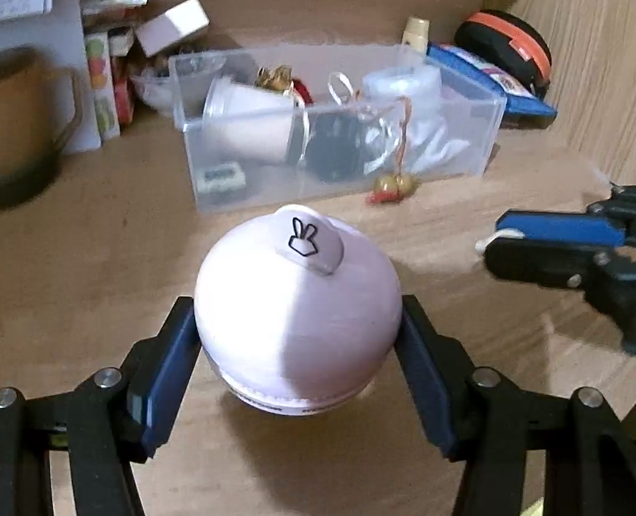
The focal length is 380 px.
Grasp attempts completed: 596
Point <132, 25> closer than point <504, 245>? Answer yes or no.
Answer: no
Is point <442, 381> nearer the camera than the desk at <53, 290>, or is it the reverse?
Answer: point <442, 381>
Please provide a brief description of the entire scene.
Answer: A rounded, pale pink object with a small rabbit-like symbol on its tab sits between two dark gripper fingers on a wood-grain surface. Behind it is a translucent plastic bin holding assorted small items, with a brown mug to the left and a black and orange case to the right. Part of another black and blue mechanical gripper is visible at the right edge.
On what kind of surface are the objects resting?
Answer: A light wood-grain surface
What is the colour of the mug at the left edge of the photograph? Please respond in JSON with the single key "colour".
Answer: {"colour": "brown"}
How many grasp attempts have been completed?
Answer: 596 grasp attempts
What distance separates the pink dome at <299, 315> from the camera? I need it in centimetres.
Answer: 8.9
Find the real distance, not the image one, between the pink dome at <299, 315> and the desk at <53, 290>. I need it in centimetres.
Answer: 18.1
